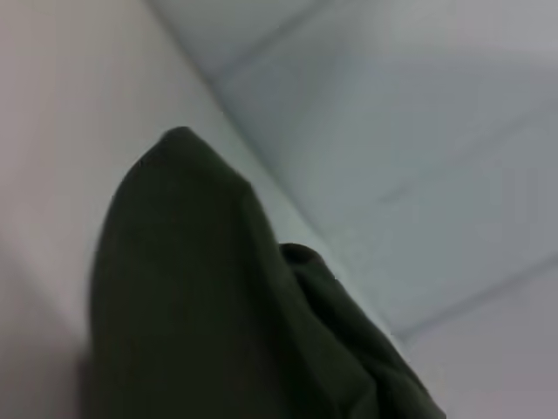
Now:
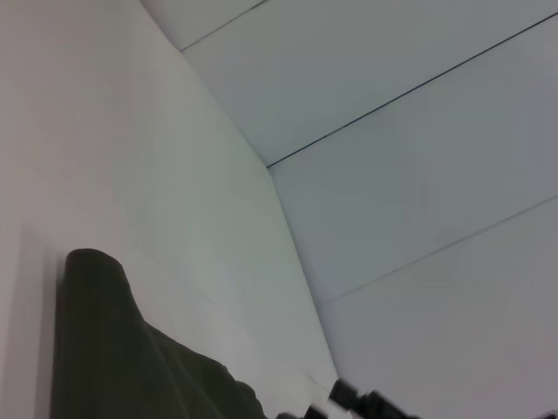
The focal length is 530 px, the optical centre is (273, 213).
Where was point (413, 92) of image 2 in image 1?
out of view
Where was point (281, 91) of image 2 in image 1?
[424, 274]
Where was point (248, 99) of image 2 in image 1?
[391, 282]
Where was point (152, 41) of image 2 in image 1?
[309, 238]
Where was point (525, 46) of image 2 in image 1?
out of view
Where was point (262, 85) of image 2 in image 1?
[406, 269]
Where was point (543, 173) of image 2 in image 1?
out of view
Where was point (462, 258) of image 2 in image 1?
out of view
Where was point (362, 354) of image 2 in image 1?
out of view
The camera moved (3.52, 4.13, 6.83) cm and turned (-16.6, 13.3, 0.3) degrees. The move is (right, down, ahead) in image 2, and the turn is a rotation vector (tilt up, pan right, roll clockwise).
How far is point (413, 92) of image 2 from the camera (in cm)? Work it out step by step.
Match in image 1: out of view, so can't triangulate
Depth ≈ 113.9 cm
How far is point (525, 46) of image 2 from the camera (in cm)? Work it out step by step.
Match in image 1: out of view, so can't triangulate
Depth ≈ 107.4 cm
